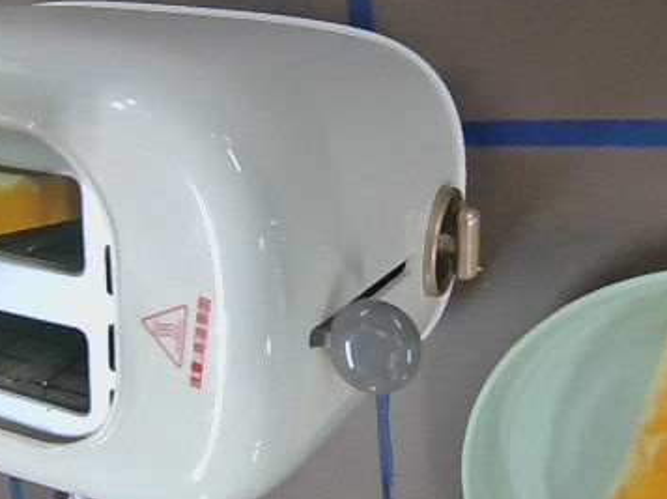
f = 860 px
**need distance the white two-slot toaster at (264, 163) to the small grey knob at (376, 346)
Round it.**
5 cm

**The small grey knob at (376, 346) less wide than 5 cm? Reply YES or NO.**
YES

